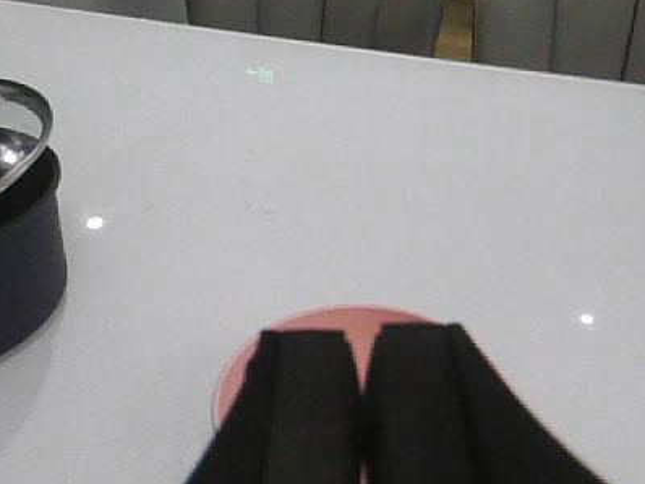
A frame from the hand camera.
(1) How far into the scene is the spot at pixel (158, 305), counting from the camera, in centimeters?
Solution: 51.8 cm
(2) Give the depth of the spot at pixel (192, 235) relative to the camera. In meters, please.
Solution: 0.589 m
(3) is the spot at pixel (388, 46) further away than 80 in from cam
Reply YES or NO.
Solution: NO
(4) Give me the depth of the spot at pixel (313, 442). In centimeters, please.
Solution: 8.6 cm
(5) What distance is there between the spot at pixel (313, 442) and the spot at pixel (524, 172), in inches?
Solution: 24.7 in
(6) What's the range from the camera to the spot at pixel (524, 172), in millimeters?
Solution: 682 mm
